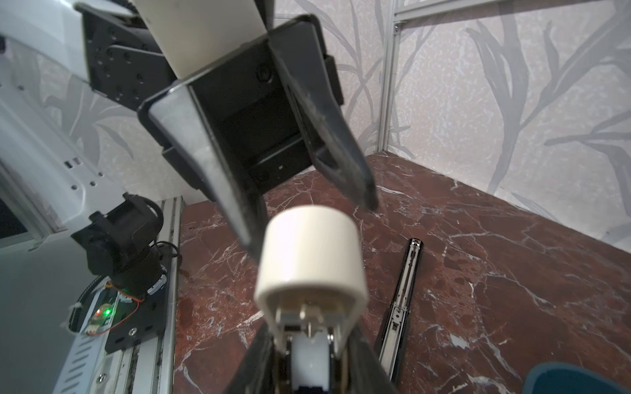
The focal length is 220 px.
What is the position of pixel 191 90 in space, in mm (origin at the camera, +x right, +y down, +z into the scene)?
(-48, -42, 92)

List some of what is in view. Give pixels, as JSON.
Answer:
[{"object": "cream stapler", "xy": [309, 259]}]

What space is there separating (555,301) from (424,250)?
0.17 meters

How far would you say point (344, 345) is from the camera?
69mm

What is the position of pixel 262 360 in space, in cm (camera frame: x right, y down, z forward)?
(-1.2, 4.2, 6.2)

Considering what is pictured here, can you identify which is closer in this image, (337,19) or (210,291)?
(210,291)

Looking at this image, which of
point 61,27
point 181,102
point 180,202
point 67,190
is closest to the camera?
point 181,102

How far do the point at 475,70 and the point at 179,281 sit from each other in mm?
789

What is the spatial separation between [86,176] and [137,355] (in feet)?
0.76

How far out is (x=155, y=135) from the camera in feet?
0.37

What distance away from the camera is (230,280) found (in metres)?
0.39

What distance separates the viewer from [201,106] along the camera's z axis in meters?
0.09

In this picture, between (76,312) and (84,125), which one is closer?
(76,312)

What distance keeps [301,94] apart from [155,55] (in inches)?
5.62

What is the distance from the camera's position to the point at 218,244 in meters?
0.47

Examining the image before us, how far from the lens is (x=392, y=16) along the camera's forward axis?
0.68 meters

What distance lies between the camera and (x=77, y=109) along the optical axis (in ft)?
1.62

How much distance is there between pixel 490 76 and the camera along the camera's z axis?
523 mm
